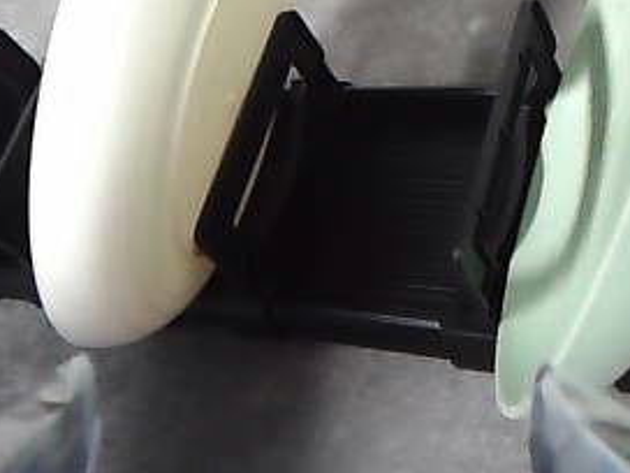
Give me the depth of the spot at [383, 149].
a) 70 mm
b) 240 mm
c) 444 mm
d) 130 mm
c)
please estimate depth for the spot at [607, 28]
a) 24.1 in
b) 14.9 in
b)
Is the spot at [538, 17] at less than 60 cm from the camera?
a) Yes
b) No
a)
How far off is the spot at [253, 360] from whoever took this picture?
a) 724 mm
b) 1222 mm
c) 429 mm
c)
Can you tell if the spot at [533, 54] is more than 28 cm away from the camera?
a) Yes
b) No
a)
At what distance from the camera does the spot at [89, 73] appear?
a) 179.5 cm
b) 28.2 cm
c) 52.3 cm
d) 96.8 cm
b)
